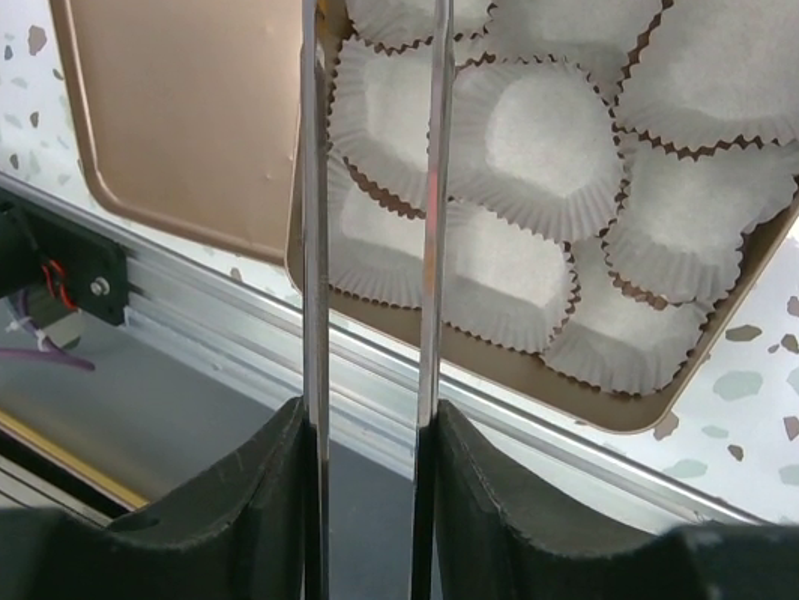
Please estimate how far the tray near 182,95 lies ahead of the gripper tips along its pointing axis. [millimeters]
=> 239 mm
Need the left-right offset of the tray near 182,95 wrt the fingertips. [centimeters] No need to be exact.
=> left 11 cm
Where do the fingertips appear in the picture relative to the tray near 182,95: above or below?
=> below
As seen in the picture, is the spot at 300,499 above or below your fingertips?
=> below
